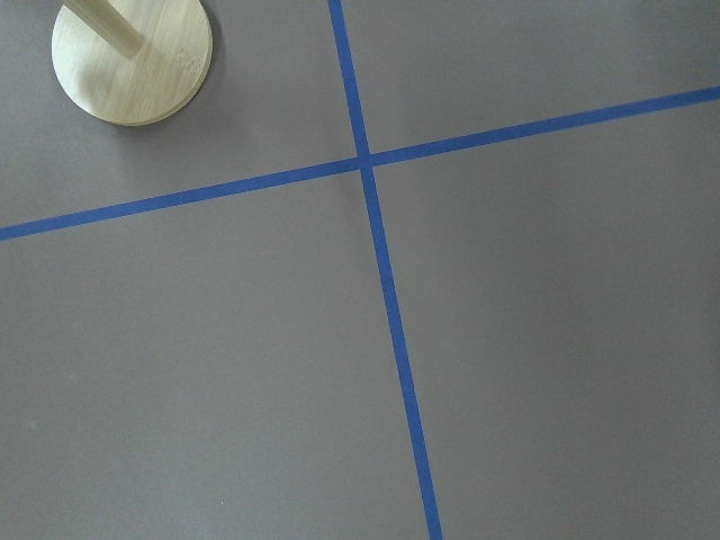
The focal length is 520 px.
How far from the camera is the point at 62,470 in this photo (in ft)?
1.384

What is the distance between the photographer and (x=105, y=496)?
42.0 cm

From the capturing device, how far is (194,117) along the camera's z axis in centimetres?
41.8

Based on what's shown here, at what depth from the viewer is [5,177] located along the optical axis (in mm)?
425

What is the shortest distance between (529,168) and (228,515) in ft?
1.187

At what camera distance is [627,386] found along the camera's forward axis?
1.319 feet

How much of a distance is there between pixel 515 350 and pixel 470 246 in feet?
0.287

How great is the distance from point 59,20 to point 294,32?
18.8 centimetres

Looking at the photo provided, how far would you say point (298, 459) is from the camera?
0.413 meters

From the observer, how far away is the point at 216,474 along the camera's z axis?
41.6cm

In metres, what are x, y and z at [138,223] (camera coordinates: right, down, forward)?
(-0.178, -0.040, 0.420)

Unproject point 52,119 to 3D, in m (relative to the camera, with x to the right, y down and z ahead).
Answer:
(-0.250, -0.125, 0.423)

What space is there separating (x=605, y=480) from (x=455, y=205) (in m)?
0.242

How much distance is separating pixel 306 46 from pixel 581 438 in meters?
0.374

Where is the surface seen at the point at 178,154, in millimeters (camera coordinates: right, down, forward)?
(-146, -95, 419)

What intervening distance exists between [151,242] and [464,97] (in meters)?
0.273

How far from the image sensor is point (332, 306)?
0.412 m

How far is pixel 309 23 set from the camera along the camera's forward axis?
41.4 cm
